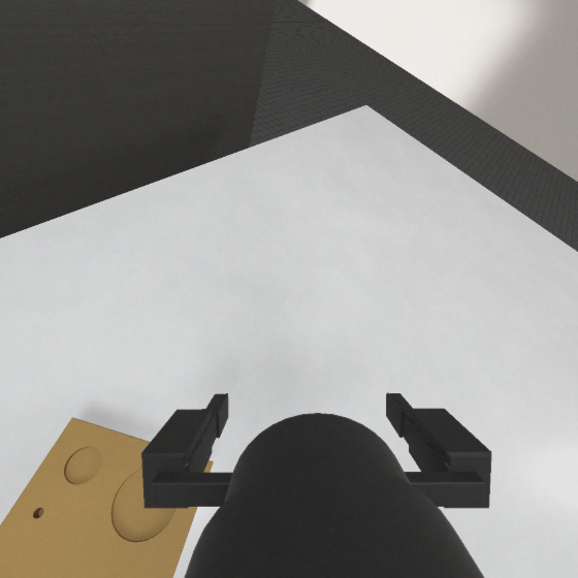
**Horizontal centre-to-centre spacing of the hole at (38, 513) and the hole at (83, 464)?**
24mm

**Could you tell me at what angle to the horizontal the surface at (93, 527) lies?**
0°

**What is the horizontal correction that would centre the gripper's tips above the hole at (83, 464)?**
119mm

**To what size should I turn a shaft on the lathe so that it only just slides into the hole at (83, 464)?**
17mm

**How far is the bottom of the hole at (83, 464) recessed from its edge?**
3mm

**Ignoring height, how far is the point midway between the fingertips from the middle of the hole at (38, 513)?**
137mm

